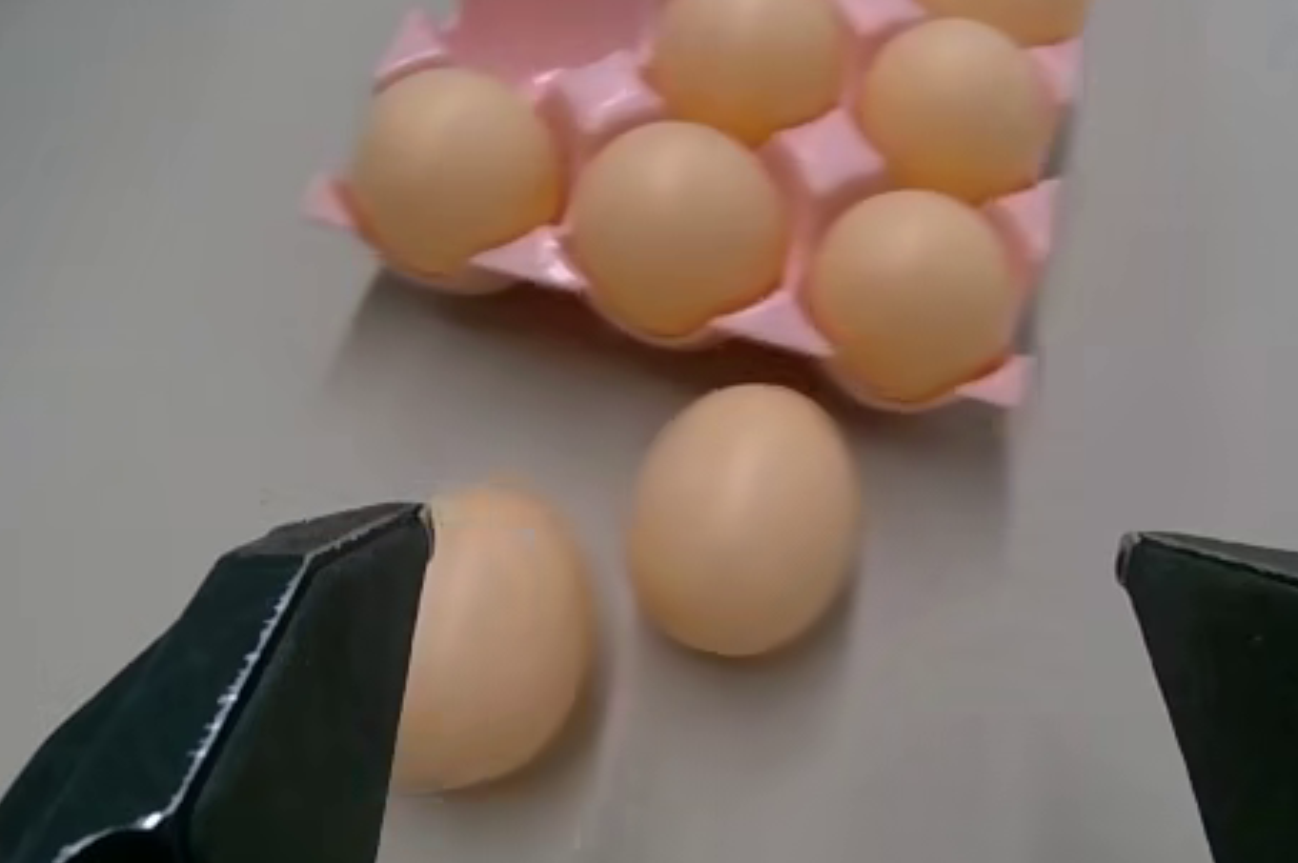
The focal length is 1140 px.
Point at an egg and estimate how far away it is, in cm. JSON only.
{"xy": [747, 490], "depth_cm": 17.9}
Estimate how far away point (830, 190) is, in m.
0.22
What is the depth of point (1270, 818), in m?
0.08
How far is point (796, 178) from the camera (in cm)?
22.5
